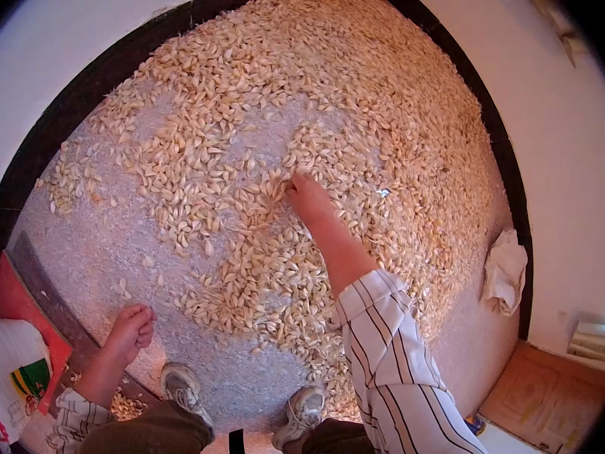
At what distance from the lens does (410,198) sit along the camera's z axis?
1.878ft

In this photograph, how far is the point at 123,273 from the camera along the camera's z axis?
352 millimetres

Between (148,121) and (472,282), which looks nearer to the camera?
(148,121)

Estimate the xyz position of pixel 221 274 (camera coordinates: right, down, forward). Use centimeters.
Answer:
(-15.6, 9.1, 42.5)

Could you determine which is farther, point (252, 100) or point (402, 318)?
point (252, 100)

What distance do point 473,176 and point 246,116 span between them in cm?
82.9

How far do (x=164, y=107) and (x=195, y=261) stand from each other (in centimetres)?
32.9

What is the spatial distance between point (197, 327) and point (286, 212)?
0.985 feet

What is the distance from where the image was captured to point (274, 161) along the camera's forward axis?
457 millimetres

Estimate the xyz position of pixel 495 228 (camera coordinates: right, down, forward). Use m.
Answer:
(0.926, -0.010, 0.823)

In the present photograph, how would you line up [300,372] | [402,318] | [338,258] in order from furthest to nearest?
[300,372] → [338,258] → [402,318]

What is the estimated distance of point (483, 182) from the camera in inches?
28.95

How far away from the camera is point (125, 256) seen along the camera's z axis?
13.96 inches

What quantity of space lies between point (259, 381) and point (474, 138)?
1139mm

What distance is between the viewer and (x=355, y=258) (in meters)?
0.32

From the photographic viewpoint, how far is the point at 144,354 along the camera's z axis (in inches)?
14.05

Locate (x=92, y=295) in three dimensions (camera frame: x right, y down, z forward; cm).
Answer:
(-43.6, 13.5, 32.0)

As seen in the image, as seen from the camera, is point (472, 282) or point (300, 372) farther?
point (472, 282)

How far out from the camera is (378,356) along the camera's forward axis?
21.0 centimetres

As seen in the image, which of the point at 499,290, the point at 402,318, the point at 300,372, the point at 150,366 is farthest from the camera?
the point at 499,290

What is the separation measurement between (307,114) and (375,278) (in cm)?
38.0

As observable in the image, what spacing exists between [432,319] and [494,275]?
19.49 inches

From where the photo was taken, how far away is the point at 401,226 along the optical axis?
543mm
